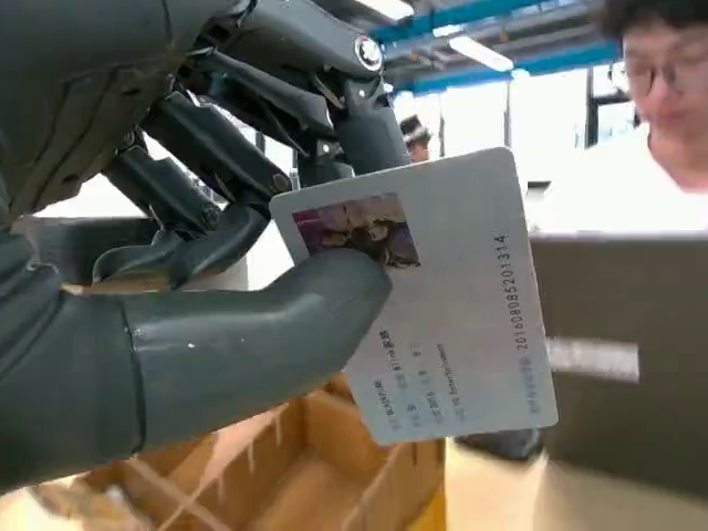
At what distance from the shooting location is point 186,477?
14.32 inches

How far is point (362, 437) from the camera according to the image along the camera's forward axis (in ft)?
0.973

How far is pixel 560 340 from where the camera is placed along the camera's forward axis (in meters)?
0.346

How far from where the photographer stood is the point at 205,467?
37.0 centimetres

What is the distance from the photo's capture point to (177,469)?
0.373 m

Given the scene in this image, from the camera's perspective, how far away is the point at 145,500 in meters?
0.320

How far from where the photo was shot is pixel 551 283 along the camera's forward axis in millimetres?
333
